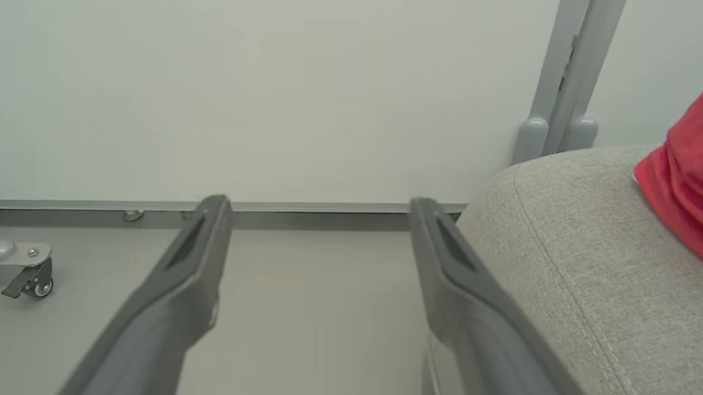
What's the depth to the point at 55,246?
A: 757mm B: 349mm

A

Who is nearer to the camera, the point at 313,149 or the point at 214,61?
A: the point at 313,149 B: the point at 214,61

B

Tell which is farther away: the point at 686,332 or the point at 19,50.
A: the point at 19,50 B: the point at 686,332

A

